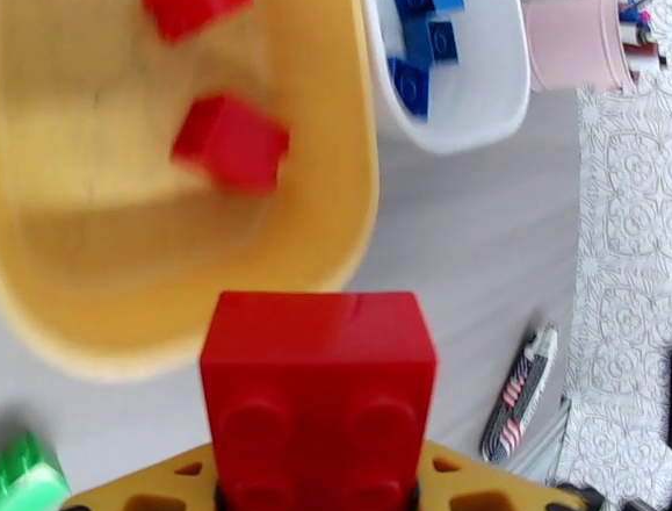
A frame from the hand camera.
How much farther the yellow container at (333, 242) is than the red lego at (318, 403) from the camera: 156 mm.
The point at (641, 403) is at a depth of 605 mm.
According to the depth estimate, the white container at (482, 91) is 319 mm from the camera.
